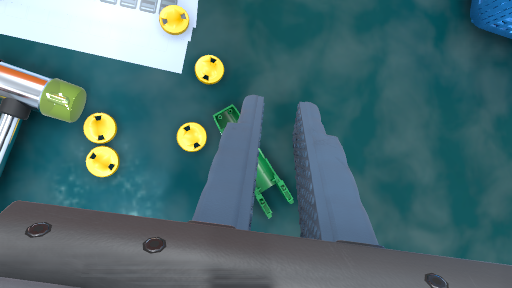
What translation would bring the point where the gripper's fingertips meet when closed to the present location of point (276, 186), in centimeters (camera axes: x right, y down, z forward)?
(0.4, 5.3, 9.7)

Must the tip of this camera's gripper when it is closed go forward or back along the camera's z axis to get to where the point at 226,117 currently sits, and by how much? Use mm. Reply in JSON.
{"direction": "forward", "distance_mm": 92}

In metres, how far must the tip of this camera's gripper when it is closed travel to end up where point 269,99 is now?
0.104

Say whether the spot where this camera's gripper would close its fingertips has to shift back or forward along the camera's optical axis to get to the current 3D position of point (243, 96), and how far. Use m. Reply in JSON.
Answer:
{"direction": "forward", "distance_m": 0.097}

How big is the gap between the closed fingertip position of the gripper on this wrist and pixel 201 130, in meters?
0.103

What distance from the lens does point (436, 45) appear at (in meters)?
0.341

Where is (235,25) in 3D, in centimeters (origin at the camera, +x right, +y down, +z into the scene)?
(-1.8, -10.4, 30.6)

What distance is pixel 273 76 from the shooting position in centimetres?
31.0

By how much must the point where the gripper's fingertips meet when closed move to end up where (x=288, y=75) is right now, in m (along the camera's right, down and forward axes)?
(0.016, -0.046, 0.105)

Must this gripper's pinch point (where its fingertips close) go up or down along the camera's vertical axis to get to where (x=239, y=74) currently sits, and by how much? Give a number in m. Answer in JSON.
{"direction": "up", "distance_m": 0.045}

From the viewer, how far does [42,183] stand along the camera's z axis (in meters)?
0.272

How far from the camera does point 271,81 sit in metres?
0.309

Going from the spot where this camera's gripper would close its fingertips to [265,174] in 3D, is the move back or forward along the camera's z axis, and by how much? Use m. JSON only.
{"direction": "forward", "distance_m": 0.094}

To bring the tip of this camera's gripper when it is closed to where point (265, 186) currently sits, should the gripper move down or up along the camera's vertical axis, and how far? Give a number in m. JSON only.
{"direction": "down", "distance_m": 0.052}

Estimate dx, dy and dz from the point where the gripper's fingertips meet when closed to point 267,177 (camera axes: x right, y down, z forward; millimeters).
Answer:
(-4, 45, 95)

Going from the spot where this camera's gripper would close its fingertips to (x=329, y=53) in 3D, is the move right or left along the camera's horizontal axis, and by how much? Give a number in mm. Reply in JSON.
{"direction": "right", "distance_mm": 54}

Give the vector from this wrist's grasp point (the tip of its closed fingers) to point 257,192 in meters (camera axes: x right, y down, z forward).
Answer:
(-0.012, 0.056, 0.085)

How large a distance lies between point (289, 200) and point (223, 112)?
94 millimetres
